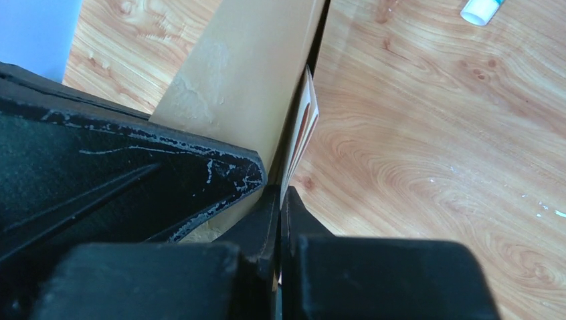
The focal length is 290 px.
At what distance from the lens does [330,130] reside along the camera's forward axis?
26.7cm

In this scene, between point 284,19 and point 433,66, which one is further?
point 433,66

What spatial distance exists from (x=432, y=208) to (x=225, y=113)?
0.731ft

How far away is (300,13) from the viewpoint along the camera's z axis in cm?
9.6

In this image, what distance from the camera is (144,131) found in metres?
0.074

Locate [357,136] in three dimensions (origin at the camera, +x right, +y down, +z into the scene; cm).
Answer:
(6.7, -2.1, 26.0)

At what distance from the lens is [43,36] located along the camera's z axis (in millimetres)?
381

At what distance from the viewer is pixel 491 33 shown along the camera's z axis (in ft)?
0.698

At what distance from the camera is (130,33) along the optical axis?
325 mm

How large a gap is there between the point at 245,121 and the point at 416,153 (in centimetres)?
19.6

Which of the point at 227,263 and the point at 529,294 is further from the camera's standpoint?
the point at 529,294

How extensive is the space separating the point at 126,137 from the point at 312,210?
0.233m

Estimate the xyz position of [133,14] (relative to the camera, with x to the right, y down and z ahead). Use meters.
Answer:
(-0.169, -0.165, 0.319)

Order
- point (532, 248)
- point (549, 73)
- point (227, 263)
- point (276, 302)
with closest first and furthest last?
point (227, 263), point (276, 302), point (549, 73), point (532, 248)

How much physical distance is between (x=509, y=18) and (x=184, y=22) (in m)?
0.286

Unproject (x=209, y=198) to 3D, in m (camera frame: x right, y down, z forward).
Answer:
(-0.024, 0.013, 0.092)

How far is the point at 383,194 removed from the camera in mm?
261

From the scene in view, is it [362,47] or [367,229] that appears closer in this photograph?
[362,47]

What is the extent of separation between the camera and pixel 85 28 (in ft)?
1.137

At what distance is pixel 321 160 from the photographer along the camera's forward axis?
0.275 metres

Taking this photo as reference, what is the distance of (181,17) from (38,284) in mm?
293

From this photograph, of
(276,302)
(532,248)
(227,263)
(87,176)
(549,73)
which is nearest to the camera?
(227,263)
